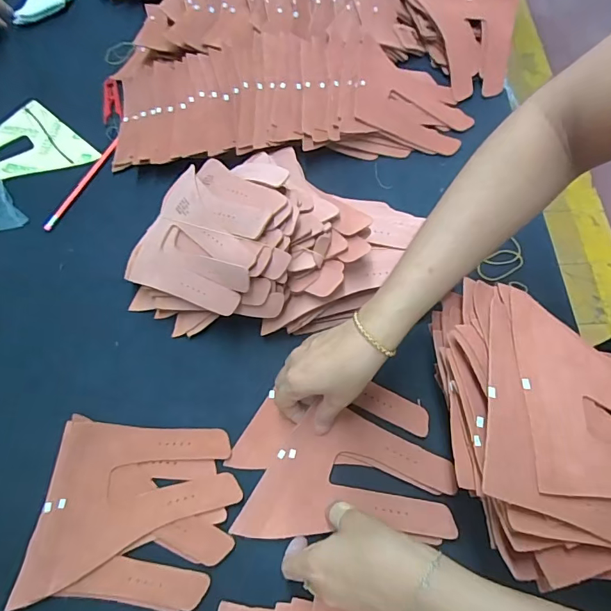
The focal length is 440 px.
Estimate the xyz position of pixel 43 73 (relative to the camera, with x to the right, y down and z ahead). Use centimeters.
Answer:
(-39.8, -35.2, 66.8)

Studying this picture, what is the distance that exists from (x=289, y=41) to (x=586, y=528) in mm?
611

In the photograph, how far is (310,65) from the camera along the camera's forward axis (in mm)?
573

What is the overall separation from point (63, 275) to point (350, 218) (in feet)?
1.12

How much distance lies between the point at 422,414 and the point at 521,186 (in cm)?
23.9

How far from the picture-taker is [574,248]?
137.9 centimetres

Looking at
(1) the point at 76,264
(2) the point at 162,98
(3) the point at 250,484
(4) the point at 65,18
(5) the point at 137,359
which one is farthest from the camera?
(4) the point at 65,18

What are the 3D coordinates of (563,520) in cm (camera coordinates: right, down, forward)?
(17.3, 14.4, 29.5)

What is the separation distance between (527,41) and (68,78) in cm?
166.2

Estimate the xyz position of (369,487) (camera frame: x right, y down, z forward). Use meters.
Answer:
(0.062, 0.175, 0.422)

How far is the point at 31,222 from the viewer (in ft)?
1.78

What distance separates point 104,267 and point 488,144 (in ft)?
1.40

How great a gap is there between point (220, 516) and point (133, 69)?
0.60 m

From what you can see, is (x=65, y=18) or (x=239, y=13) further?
(x=65, y=18)

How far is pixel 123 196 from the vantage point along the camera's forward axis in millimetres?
555

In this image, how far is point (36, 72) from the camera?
2.180ft

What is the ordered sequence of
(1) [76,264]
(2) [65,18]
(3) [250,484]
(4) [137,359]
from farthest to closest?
(2) [65,18] → (1) [76,264] → (4) [137,359] → (3) [250,484]

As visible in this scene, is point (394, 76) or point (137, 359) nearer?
point (137, 359)

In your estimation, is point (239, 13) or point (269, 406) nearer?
point (269, 406)

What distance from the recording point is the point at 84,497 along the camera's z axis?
1.341ft

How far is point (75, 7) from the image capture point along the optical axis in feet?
2.32

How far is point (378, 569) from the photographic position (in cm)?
30.4

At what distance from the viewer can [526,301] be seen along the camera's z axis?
0.35 m
